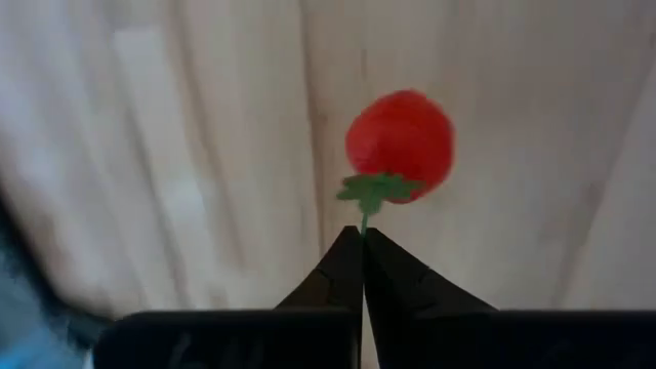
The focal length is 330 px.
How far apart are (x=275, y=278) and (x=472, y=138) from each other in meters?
0.173

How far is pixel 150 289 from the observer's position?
0.333 metres

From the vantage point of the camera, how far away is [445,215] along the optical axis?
0.179 m

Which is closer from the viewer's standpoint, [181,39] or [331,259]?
[331,259]

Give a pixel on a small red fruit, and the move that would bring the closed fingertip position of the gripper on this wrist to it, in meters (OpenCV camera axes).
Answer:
(400, 145), offset (0.013, -0.033, 0.002)

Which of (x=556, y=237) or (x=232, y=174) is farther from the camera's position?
(x=232, y=174)

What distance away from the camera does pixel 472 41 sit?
14.0 centimetres

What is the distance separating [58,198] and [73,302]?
18.2 cm

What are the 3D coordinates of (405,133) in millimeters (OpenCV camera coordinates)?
(25, -18, 111)

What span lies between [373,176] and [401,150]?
1.3 cm

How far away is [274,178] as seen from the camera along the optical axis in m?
0.211

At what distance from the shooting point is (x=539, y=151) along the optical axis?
148mm

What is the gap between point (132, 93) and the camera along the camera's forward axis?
225 millimetres

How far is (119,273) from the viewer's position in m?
0.342

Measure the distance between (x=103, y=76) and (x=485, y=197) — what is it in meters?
0.258

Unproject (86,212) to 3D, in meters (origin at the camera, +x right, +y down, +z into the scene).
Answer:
(-0.235, 0.024, 0.316)

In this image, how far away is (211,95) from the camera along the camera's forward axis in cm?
20.1

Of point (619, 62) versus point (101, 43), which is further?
point (101, 43)
